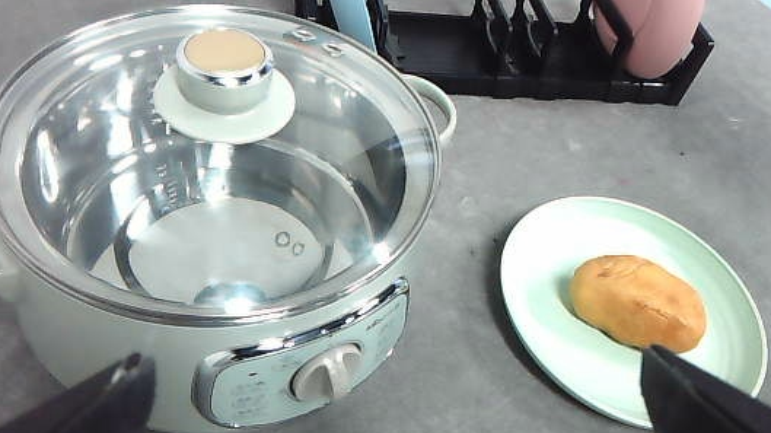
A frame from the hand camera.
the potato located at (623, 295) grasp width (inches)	2.4
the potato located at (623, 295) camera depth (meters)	0.465
